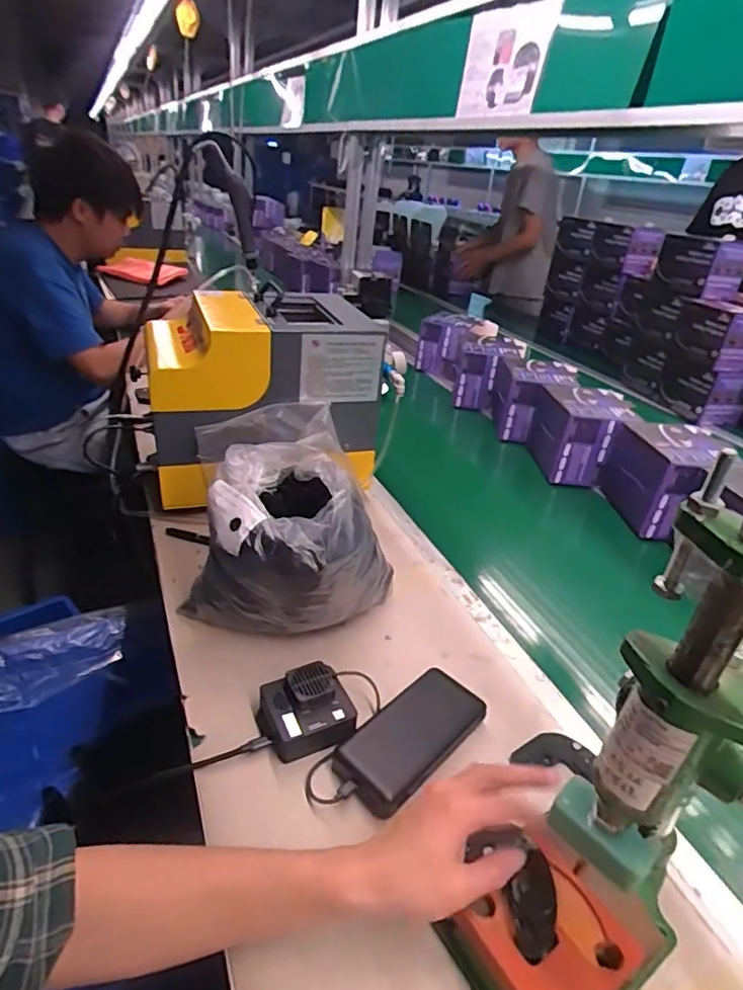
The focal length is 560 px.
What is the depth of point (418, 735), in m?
0.537
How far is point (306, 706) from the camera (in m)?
0.528
